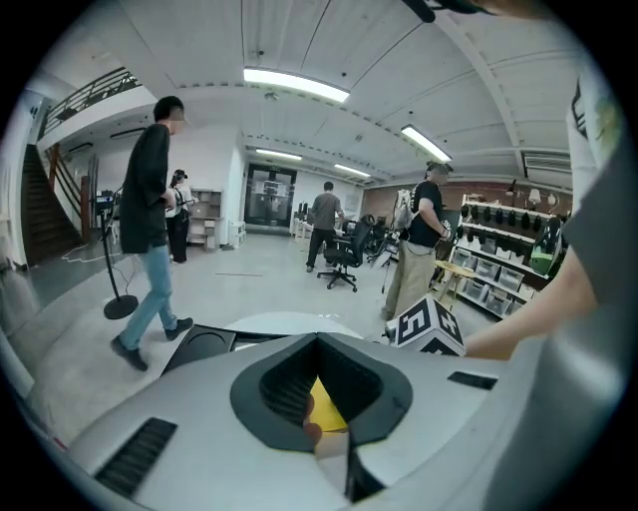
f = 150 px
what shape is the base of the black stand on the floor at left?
a round disc
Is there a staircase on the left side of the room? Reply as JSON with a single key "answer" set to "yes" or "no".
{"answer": "yes"}
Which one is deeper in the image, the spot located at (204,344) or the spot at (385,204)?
The spot at (385,204).
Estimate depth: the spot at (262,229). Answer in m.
5.1 meters.
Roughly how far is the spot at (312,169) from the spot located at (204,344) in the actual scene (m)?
5.6 meters.
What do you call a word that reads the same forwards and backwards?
a palindrome
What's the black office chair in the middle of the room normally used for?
It's used for sitting on, usually while working at a desk.
